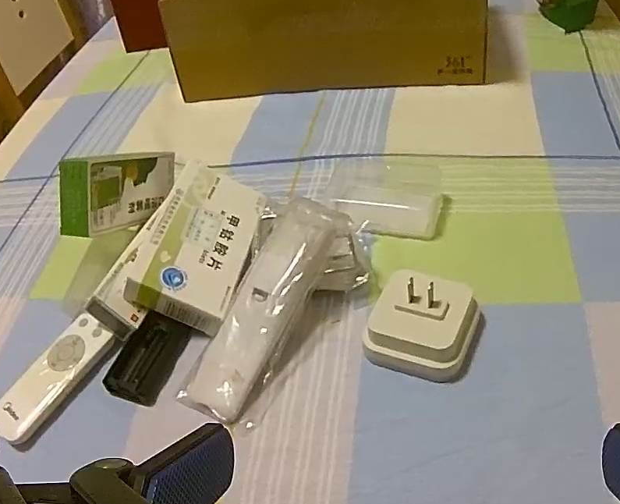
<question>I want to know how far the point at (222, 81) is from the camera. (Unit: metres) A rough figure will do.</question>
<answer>0.62 m</answer>
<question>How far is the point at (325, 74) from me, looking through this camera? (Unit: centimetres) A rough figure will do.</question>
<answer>60 cm</answer>
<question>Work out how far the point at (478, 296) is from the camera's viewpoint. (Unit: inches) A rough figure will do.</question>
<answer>15 in</answer>
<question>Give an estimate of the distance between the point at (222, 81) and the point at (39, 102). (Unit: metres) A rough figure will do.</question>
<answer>0.30 m</answer>
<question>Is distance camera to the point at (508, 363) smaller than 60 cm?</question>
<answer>yep</answer>
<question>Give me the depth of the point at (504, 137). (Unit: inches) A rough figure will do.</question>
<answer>20 in</answer>
